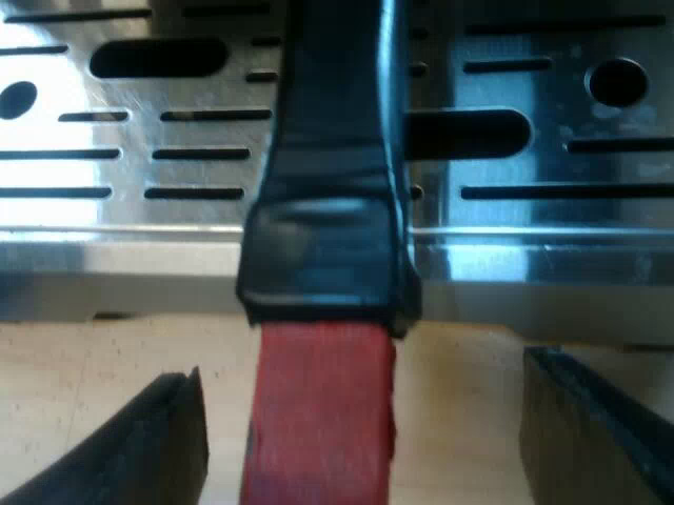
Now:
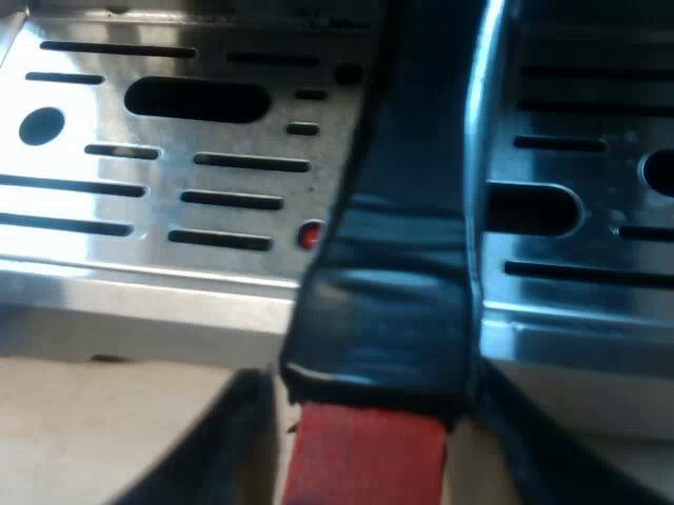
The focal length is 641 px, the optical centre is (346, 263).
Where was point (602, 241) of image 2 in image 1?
[552, 158]
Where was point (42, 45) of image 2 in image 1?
[7, 20]
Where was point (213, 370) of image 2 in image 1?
[205, 319]
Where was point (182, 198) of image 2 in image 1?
[154, 156]
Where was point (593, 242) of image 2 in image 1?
[543, 159]
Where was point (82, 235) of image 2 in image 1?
[66, 200]
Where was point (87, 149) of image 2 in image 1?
[61, 118]
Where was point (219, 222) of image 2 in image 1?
[192, 176]
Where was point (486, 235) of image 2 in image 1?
[442, 163]
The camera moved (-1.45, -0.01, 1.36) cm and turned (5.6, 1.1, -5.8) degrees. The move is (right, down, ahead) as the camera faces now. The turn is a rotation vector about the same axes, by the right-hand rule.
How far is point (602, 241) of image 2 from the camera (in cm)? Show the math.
Match in image 1: (552, 158)
Lens distortion: small
Corrected for the turn = (552, 158) rotated by (-5.6, -1.1, 5.8) degrees = (543, 242)
Disparity in x = 543 - 602 = -59 px
Pixels from centre = 543 - 346 = 197 px
Depth = (focal length · move right - pixels from centre · move ahead) / disparity = (641 · (-1.45) - 197 · 1.36) / (-59) = (-929.45 - 267.92) / (-59) = -1197.37 / (-59) = 20.3 cm
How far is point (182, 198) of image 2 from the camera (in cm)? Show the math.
Match in image 1: (154, 156)
Lens distortion: small
Corrected for the turn = (154, 156) rotated by (-5.6, -1.1, 5.8) degrees = (152, 200)
Disparity in x = 152 - 182 = -30 px
Pixels from centre = 152 - 346 = -194 px
Depth = (focal length · move right - pixels from centre · move ahead) / disparity = (641 · (-1.45) - (-194) · 1.36) / (-30) = (-929.45 - (-263.84)) / (-30) = -665.61 / (-30) = 22.2 cm
